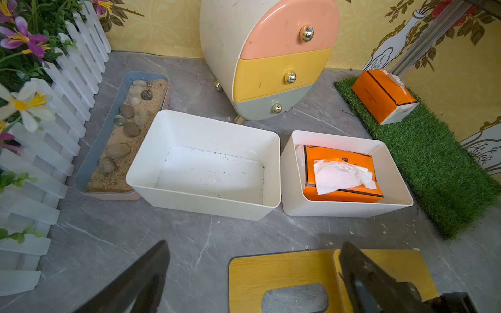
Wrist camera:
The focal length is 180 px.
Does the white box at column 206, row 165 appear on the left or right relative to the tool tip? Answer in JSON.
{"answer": "left"}
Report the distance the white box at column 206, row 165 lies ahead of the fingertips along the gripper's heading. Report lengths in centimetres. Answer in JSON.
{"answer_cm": 24.6}
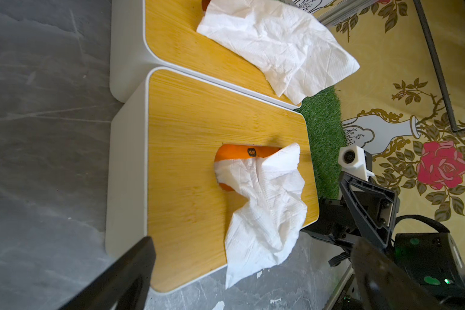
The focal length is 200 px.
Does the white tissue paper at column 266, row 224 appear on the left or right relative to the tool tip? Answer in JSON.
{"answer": "right"}
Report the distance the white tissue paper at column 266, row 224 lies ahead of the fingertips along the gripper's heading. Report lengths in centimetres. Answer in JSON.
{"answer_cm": 4.6}
